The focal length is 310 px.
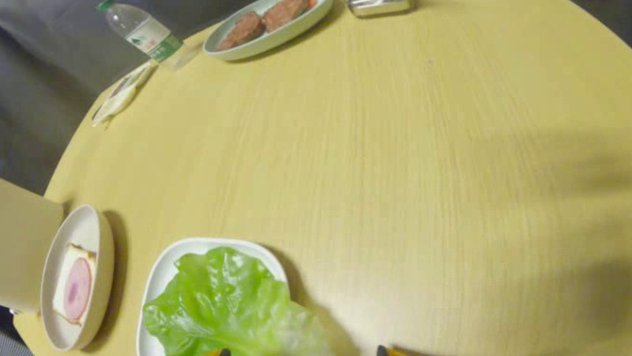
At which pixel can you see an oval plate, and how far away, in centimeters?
(299, 28), 34.4 centimeters

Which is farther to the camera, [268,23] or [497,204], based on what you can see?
[268,23]

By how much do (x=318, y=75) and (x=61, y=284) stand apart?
46.7 cm

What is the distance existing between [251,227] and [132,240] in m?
0.166

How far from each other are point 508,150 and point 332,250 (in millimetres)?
142

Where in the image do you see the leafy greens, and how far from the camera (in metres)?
[236, 330], 0.162 metres

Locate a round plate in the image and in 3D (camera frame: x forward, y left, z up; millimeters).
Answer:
(58,324), at (267, 359, -205)

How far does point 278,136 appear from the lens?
0.270 meters

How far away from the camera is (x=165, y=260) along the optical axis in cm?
22.4

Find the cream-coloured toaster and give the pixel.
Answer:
(10, 245)

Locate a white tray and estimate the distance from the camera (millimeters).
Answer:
[167, 263], 223 millimeters

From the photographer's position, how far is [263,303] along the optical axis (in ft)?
0.543

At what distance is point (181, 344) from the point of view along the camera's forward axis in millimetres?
167

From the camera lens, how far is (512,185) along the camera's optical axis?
164 mm

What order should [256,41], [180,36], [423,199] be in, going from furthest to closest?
[180,36] > [256,41] > [423,199]

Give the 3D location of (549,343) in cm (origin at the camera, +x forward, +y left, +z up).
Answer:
(10.4, -12.6, -8.9)

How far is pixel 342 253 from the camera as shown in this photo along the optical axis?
184 millimetres

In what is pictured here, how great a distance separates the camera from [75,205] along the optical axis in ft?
1.383

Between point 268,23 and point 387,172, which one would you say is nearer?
point 387,172

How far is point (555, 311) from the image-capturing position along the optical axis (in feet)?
0.371

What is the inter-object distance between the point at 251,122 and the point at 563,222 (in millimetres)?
277

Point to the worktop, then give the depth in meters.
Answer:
(449,169), 0.188 meters

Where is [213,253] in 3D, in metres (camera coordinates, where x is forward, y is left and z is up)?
(0.195, 0.070, -0.057)
